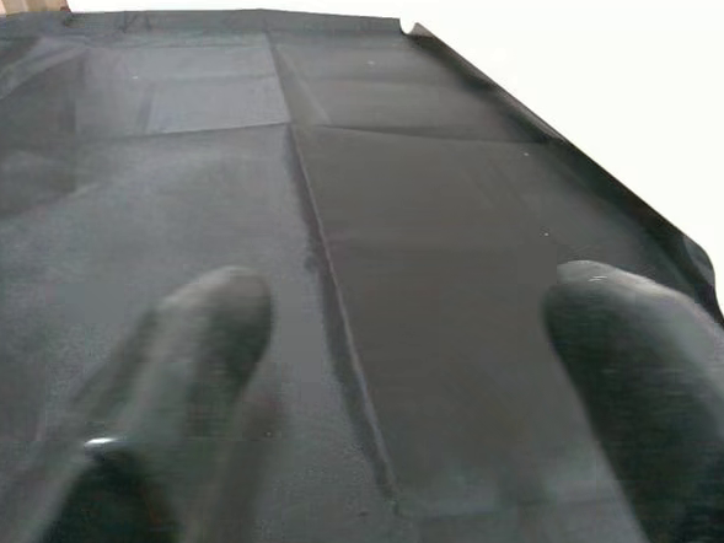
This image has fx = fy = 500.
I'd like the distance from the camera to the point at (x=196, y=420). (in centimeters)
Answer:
6 cm
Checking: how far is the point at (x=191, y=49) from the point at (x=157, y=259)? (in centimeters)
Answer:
32 cm
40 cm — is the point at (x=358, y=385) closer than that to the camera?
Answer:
yes
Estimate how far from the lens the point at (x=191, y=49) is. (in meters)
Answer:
0.45 m
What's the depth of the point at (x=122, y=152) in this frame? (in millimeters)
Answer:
290 mm
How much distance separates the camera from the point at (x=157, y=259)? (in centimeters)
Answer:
22 cm
